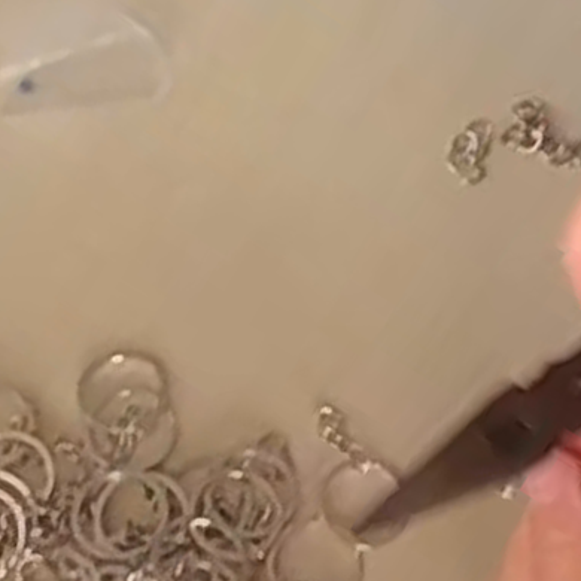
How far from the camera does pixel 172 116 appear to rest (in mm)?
360

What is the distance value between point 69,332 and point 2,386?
25mm

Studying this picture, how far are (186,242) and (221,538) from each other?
0.089 meters

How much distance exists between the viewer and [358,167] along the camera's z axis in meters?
0.353

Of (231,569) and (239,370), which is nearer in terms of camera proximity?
(231,569)

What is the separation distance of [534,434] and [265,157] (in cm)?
16.4

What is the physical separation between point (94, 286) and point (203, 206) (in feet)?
0.127

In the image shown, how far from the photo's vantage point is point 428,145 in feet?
1.174

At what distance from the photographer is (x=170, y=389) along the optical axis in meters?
0.325

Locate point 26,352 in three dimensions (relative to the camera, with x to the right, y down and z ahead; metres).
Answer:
(-0.074, 0.017, 0.335)

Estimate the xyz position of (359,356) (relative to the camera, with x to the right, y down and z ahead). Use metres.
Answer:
(0.019, 0.018, 0.329)

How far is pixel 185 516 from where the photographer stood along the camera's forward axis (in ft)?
0.990

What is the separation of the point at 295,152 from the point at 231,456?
0.310 ft

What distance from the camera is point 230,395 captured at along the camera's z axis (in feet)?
1.067

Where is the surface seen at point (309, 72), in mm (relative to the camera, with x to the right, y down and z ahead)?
(6, -65, 367)

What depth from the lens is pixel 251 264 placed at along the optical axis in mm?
341

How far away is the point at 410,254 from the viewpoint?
34.1 cm

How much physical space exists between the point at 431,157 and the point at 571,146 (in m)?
0.042

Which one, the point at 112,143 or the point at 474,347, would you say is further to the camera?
the point at 112,143

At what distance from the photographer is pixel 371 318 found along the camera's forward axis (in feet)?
1.096

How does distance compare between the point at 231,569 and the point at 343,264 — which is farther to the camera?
the point at 343,264
